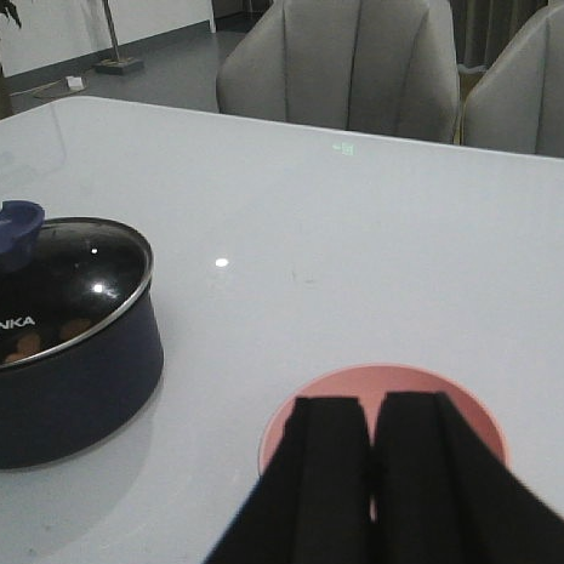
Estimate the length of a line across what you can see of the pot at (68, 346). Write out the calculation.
Actual span: about 17.5 cm
Edges: (67, 218), (67, 454)
Span in pixels = 454 - 218 = 236 px
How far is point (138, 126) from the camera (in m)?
0.95
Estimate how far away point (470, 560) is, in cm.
7.1
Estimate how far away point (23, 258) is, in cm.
38.0
